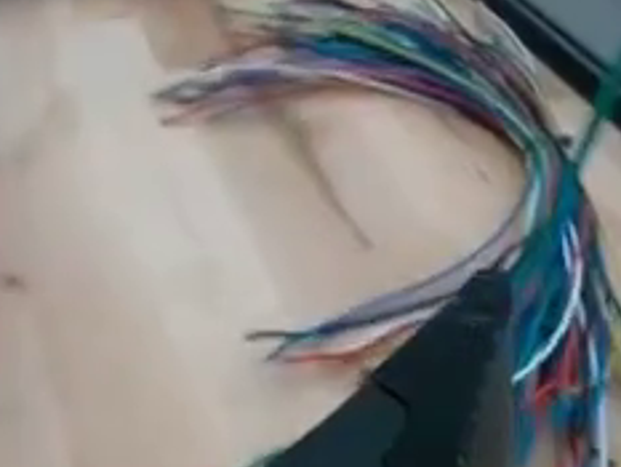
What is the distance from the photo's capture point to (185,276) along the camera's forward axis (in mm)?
374

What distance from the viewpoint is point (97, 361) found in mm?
338

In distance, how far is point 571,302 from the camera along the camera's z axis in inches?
13.12

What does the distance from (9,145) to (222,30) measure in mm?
154

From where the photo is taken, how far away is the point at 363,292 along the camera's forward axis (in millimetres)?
368

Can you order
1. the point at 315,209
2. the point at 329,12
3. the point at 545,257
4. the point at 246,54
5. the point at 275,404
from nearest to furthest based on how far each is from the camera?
the point at 275,404 < the point at 545,257 < the point at 315,209 < the point at 246,54 < the point at 329,12

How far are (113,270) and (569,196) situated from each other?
0.655 ft

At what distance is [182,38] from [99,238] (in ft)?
0.599

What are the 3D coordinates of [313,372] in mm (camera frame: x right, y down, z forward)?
(3, 51, 335)

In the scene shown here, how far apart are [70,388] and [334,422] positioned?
275 mm

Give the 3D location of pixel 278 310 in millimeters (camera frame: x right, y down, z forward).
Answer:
(-11, 30, 360)

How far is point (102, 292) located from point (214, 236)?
5.2 cm

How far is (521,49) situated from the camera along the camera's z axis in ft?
1.762

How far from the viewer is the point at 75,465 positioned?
0.305m

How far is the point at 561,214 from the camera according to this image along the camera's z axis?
38.0 centimetres

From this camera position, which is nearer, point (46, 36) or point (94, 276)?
point (94, 276)

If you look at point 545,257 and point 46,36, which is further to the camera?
point 46,36

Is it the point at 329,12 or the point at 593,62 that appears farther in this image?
the point at 329,12

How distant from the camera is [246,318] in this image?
1.166 ft

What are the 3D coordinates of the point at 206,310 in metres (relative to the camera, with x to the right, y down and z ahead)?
(-0.038, 0.030, 0.359)

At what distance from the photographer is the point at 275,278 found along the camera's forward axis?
0.373m

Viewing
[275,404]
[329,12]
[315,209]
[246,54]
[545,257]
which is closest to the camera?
[275,404]
